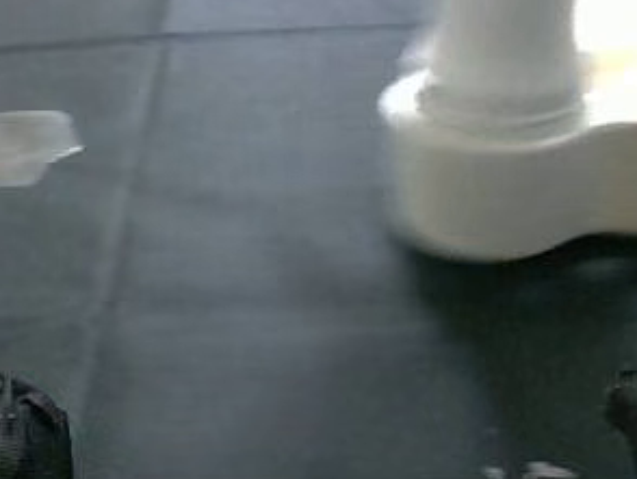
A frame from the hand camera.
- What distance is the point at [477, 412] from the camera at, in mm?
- 219 mm
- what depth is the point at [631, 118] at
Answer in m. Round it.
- 0.25 m
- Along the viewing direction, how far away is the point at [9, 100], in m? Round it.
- 0.39 m
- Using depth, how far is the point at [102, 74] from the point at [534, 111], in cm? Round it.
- 23 cm
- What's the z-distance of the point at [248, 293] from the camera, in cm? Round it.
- 26 cm
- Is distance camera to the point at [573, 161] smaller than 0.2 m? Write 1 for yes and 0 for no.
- 0
